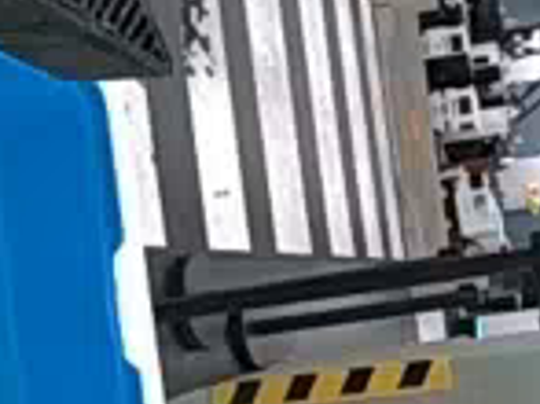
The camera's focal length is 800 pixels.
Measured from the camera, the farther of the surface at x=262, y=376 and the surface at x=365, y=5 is the surface at x=365, y=5.
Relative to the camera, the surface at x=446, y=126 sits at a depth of 9.6 m.
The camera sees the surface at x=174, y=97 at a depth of 2.9 m.
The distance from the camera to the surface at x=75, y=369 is 0.6 m.
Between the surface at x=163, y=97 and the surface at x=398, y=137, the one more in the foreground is the surface at x=163, y=97.
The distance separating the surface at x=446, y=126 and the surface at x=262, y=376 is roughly 7.4 m.
